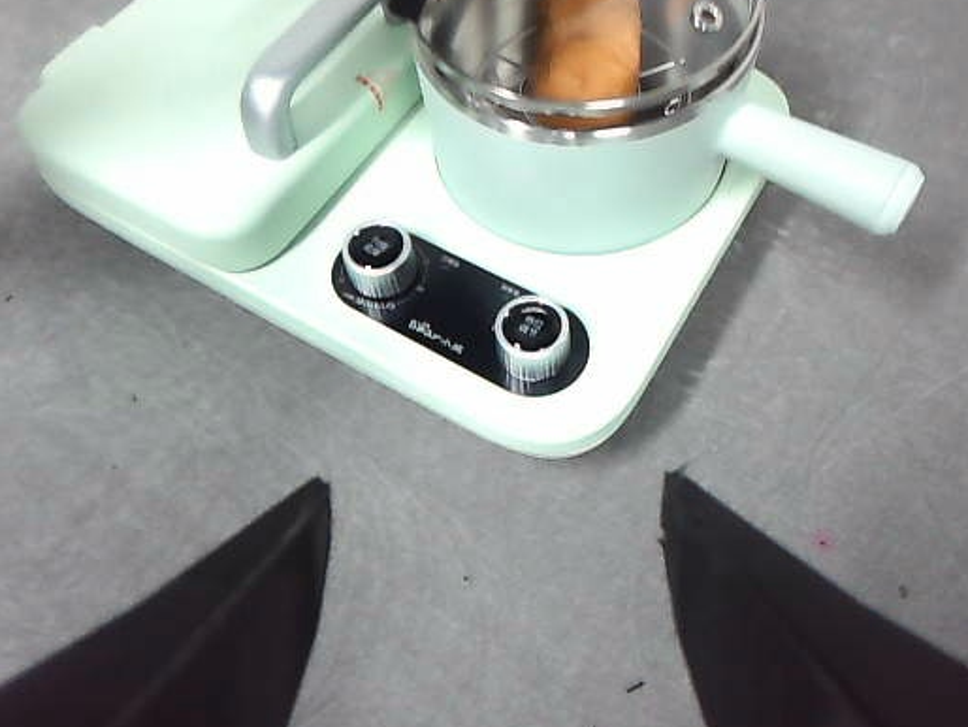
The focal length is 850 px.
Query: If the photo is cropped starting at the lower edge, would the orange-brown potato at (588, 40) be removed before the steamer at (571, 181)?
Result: no
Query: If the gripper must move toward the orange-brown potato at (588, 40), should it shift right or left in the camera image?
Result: right
